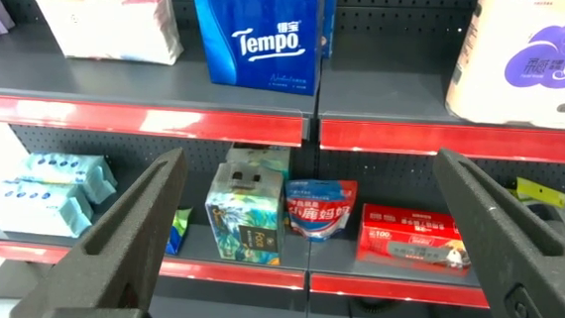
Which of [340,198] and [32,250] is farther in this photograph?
[32,250]

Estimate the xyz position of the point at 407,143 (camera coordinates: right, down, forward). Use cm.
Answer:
(16.6, -2.1, 42.5)

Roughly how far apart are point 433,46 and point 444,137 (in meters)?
0.257

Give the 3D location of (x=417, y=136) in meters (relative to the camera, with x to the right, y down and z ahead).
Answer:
(0.178, -0.030, 0.421)

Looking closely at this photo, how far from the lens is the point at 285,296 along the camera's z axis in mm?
1015

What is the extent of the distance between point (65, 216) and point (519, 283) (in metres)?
0.852

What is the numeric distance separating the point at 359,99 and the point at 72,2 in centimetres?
46.0

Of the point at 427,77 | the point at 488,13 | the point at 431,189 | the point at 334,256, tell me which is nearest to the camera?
the point at 488,13

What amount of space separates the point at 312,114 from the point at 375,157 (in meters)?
0.400

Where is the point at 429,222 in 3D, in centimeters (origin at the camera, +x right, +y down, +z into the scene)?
(29.7, 12.8, 64.2)

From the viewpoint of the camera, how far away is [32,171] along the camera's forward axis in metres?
0.811

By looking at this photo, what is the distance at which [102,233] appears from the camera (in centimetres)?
8.5

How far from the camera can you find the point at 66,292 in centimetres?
6.8

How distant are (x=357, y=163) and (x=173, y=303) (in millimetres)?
724

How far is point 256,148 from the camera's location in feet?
2.344

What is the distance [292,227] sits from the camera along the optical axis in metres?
0.749

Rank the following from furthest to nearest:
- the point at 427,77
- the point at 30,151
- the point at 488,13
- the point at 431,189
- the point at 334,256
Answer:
1. the point at 30,151
2. the point at 431,189
3. the point at 334,256
4. the point at 427,77
5. the point at 488,13

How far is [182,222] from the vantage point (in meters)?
0.739

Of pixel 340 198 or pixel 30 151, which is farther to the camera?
pixel 30 151

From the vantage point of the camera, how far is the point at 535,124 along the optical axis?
40.1 cm

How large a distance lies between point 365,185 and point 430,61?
378mm

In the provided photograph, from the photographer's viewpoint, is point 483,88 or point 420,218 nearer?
point 483,88

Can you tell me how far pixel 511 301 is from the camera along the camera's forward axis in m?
0.077
